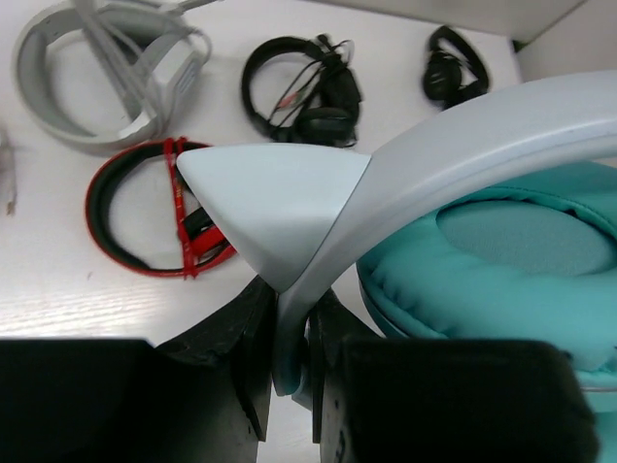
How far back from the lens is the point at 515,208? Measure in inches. 4.5 inches.
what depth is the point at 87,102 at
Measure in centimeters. Maybe 47.3 centimeters.
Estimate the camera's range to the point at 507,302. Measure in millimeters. Its depth is about 97 millimeters.
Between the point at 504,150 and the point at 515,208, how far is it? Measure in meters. ~0.045 meters
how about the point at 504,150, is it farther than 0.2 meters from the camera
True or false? false
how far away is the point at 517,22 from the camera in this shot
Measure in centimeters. Looks like 76.8 centimeters.
